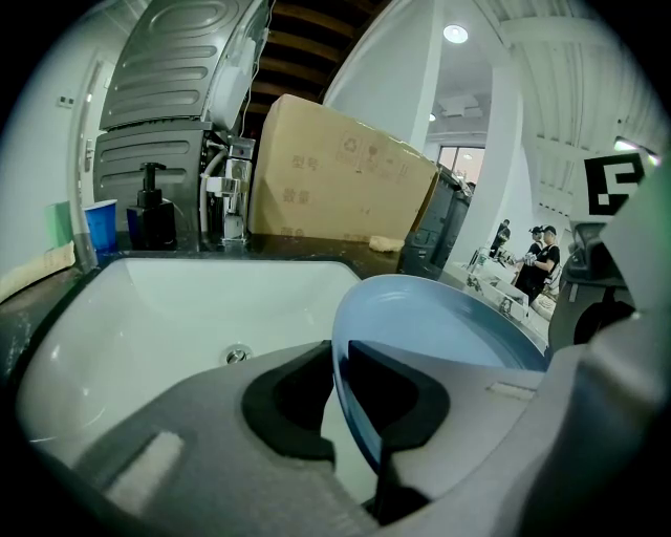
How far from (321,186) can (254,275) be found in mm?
240

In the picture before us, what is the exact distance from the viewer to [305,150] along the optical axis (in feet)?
0.929

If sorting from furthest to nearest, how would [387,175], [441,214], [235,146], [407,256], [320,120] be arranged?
[441,214], [407,256], [387,175], [320,120], [235,146]

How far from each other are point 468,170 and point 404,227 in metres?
5.512

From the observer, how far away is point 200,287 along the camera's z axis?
0.734ft

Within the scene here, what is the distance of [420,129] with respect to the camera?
55.5 centimetres

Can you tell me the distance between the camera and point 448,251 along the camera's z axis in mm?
1426

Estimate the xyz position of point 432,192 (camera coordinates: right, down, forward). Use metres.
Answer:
(0.343, -0.259, 0.497)

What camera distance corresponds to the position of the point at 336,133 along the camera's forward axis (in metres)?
0.282

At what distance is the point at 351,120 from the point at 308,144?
11.2 cm

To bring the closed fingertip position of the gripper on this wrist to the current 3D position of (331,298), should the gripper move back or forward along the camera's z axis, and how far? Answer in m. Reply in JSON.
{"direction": "forward", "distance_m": 0.208}

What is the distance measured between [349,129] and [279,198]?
8.62 inches

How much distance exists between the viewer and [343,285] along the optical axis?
312 millimetres

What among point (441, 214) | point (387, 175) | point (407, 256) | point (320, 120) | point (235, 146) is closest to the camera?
point (235, 146)

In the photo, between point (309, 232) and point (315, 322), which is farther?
point (309, 232)

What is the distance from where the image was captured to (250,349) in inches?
9.61

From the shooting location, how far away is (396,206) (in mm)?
458

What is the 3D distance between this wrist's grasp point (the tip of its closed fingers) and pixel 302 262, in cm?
20.6

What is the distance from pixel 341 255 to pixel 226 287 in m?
0.228

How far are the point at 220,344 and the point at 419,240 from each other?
1160 millimetres

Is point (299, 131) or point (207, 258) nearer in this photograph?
point (207, 258)

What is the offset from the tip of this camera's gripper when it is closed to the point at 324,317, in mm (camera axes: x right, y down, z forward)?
(-35, 55, 198)

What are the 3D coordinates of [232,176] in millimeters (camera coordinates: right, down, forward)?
(-177, -146, 216)

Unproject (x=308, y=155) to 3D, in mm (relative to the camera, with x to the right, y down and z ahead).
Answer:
(-61, -227, 292)

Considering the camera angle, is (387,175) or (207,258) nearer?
(207,258)

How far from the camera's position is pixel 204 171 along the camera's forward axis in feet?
1.305

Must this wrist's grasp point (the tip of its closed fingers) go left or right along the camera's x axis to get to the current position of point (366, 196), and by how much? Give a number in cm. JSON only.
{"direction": "right", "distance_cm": 6.7}
